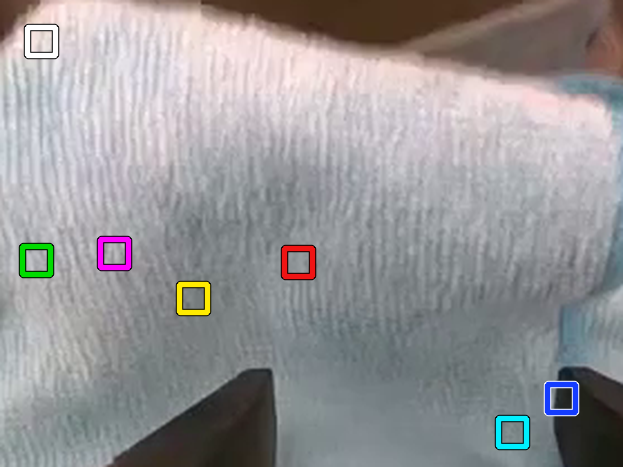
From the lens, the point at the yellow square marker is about 102 millimetres away.
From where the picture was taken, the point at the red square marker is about 101 millimetres away.
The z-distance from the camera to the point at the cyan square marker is 105 millimetres.
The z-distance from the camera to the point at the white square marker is 102 millimetres.
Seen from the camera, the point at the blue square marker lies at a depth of 101 millimetres.
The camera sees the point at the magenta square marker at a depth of 99 millimetres.
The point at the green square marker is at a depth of 100 millimetres.
